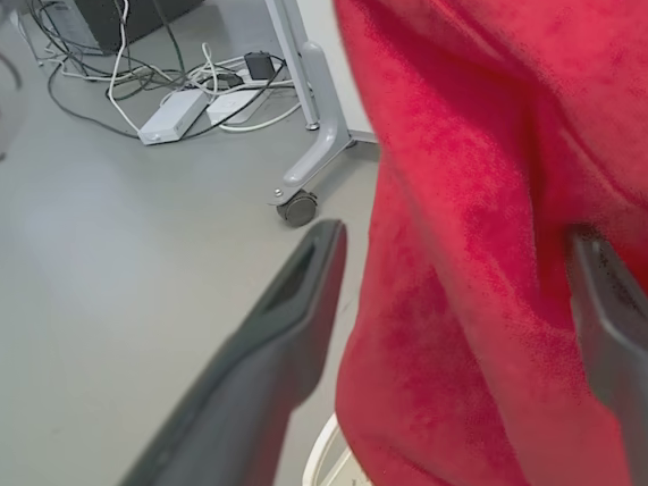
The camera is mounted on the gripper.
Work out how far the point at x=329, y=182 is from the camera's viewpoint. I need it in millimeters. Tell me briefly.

Looks like 1043 mm.

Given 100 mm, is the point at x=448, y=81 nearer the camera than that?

yes

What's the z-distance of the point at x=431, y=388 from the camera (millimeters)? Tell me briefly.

Its depth is about 128 mm.

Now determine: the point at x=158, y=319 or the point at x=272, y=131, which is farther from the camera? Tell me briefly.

The point at x=272, y=131.

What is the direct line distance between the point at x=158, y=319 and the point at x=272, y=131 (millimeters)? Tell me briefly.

I get 511 mm.

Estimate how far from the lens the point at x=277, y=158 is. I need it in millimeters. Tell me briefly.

It's about 1156 mm away.

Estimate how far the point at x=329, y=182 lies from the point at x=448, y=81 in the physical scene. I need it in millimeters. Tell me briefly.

Roughly 964 mm in a straight line.

